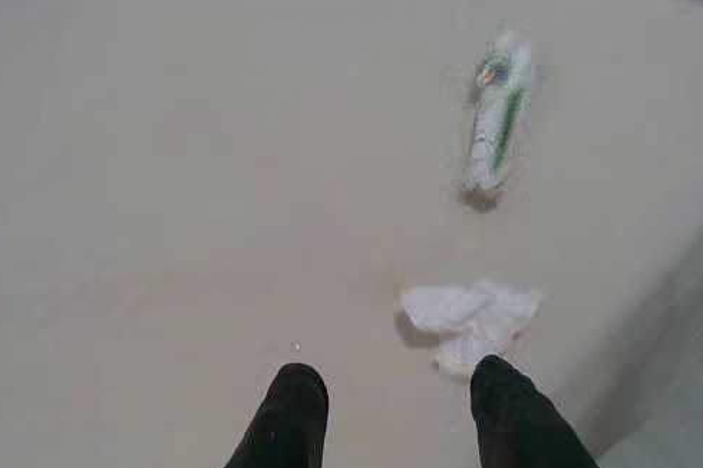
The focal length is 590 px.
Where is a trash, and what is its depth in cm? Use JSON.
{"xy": [505, 73], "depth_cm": 38.9}
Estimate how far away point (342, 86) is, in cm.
41.2
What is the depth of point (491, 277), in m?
0.327
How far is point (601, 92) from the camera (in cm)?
37.4
